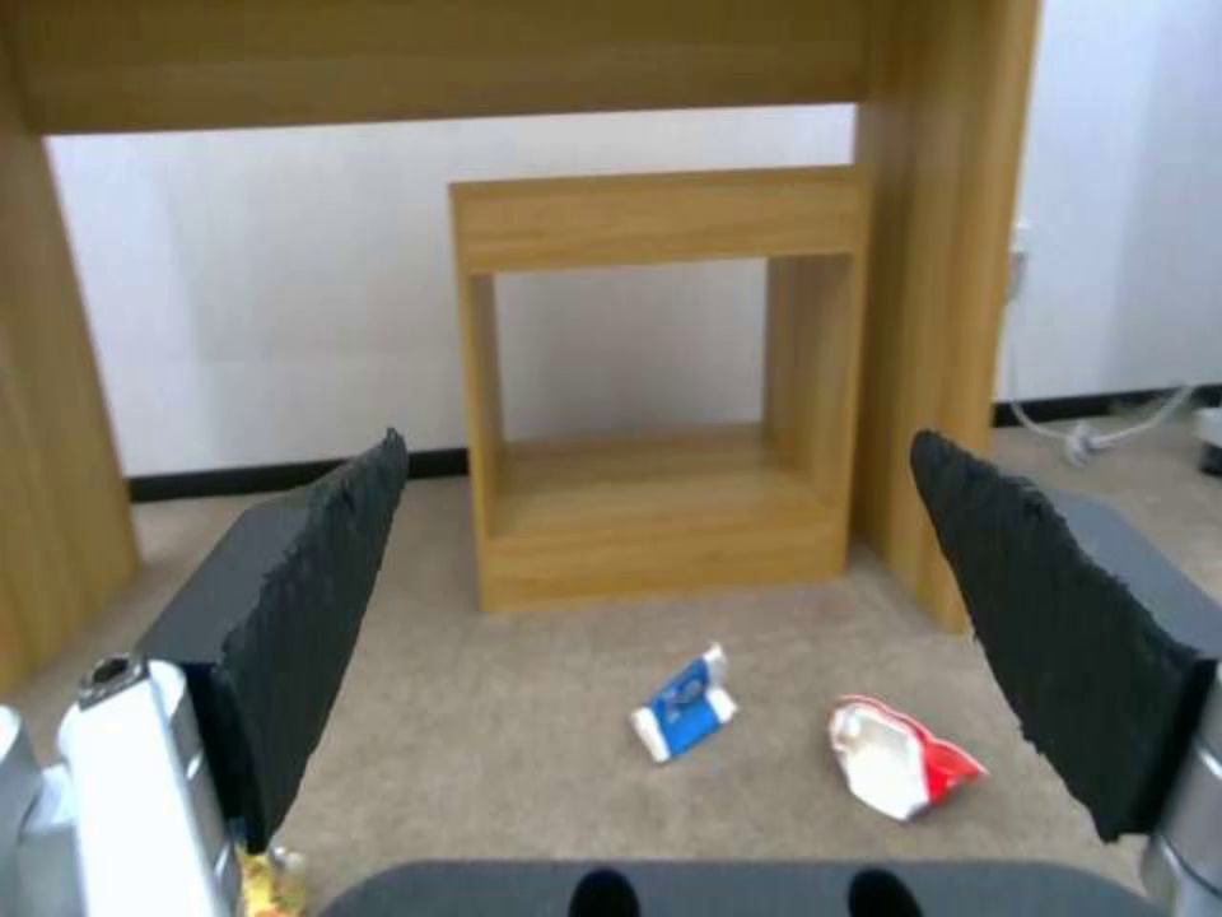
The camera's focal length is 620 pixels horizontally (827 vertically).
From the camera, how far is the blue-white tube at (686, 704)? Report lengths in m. 0.712 metres
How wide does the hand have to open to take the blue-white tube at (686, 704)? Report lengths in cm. 7.6 centimetres
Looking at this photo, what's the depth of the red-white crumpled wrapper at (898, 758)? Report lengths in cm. 61.9 centimetres
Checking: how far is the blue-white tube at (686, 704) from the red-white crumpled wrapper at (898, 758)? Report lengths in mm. 225 millimetres
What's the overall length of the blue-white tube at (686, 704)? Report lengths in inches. 4.4 inches
